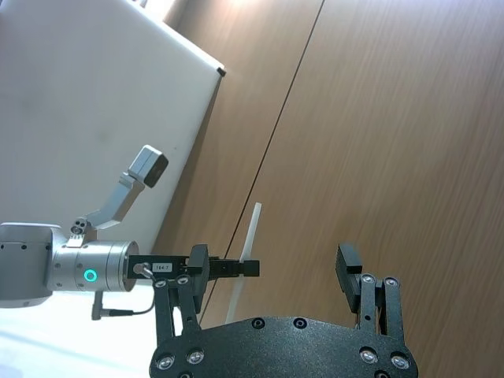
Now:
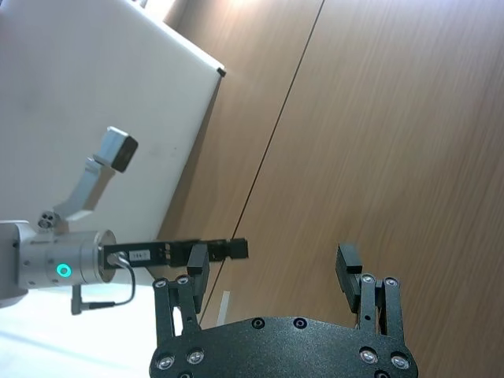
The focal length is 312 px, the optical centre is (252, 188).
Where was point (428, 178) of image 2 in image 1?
[428, 177]
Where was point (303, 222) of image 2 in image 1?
[303, 222]
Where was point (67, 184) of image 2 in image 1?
[67, 184]
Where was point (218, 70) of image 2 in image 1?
[218, 70]
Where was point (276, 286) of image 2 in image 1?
[276, 285]
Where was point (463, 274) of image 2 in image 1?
[463, 273]
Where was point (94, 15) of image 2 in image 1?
[95, 15]
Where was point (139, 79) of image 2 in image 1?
[139, 79]
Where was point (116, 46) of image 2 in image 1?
[117, 46]
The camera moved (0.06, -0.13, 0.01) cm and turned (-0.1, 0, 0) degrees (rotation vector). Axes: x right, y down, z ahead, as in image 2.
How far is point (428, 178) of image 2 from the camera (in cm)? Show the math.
In image 1: (428, 177)
Lens distortion: small
With the camera's turn undone = (428, 177) rotated by (0.1, 0, 0) degrees = (428, 176)
Parallax in y = 176 - 178 = -2 px, too small to triangulate
Depth by eye: about 42.3 cm
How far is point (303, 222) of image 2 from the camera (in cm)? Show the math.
In image 1: (303, 222)
Lens distortion: small
With the camera's turn undone = (303, 222) rotated by (0.1, 0, 0) degrees = (303, 221)
Parallax in y = 221 - 222 = -1 px, too small to triangulate
Depth by eye: about 56.6 cm
